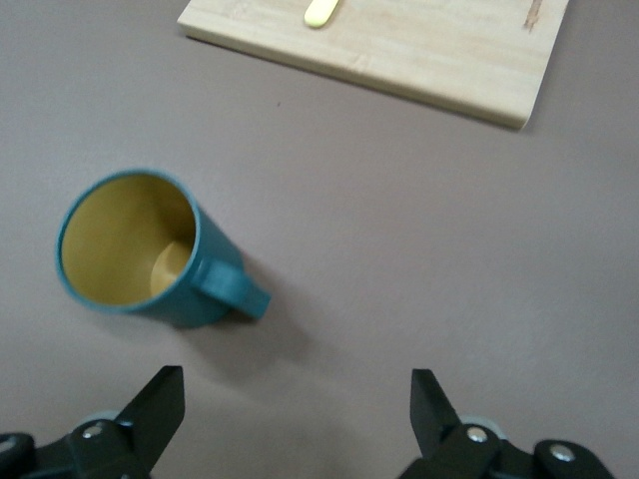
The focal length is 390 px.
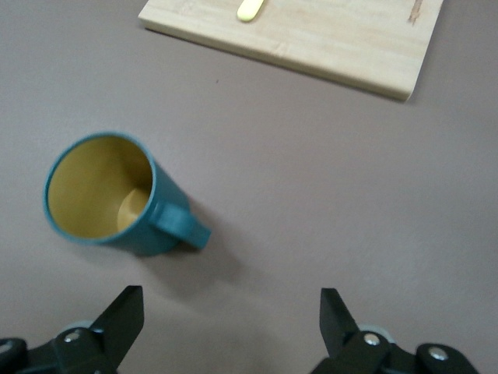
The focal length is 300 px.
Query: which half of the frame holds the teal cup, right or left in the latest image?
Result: left
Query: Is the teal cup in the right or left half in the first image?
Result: left
